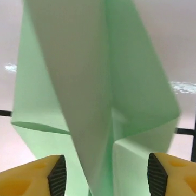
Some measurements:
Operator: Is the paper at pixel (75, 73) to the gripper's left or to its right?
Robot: I'd say left.
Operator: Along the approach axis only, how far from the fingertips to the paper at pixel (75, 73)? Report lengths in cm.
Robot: Estimated 5.4cm.
